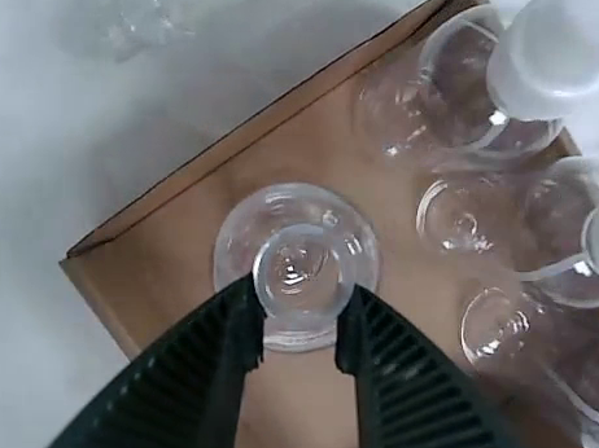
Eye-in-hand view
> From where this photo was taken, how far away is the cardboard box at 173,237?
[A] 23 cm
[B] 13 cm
[A] 23 cm
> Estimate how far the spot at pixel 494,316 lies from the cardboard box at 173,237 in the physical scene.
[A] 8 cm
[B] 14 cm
[B] 14 cm
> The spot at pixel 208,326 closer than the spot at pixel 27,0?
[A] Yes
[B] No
[A] Yes
